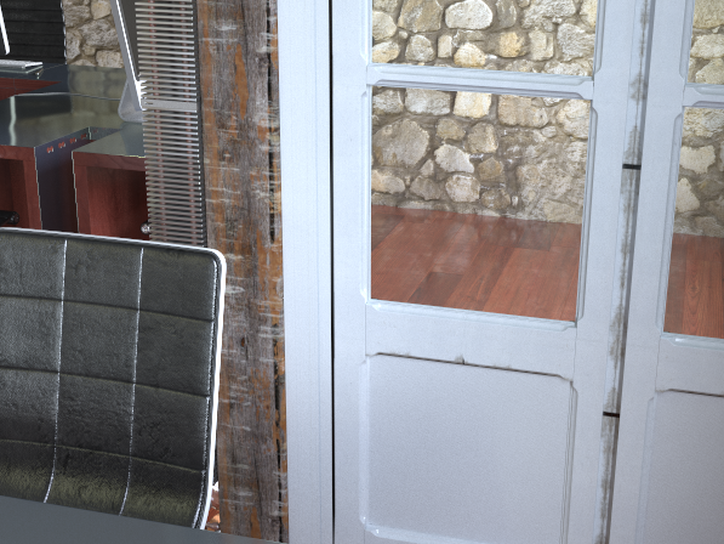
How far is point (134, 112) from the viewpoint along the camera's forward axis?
3569 mm

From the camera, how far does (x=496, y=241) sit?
1.94m

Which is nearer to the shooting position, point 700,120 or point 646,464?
point 700,120

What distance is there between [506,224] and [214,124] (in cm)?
57

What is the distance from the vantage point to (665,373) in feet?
6.27

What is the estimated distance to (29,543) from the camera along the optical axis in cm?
145

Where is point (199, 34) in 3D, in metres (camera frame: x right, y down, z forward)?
(-0.29, -0.43, 1.96)

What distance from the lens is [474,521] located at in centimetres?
215

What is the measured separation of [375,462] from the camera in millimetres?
2176

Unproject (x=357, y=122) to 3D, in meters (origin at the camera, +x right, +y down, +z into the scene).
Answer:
(-0.01, -0.27, 1.93)

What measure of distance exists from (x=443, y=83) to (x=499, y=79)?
10cm

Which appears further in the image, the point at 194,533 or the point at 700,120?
the point at 700,120

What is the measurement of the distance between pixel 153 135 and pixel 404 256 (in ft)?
1.72

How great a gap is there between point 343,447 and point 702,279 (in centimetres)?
78

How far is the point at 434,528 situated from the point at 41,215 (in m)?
1.67

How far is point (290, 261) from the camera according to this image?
2.06 m

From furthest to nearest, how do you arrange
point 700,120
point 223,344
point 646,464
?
point 223,344 → point 646,464 → point 700,120

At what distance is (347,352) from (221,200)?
378mm

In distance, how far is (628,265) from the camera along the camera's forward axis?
1.89 m

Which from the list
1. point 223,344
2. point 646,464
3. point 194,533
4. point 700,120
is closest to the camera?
point 194,533

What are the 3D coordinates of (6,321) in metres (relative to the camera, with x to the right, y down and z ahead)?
(-0.60, 0.08, 1.87)

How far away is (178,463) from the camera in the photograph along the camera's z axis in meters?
1.80
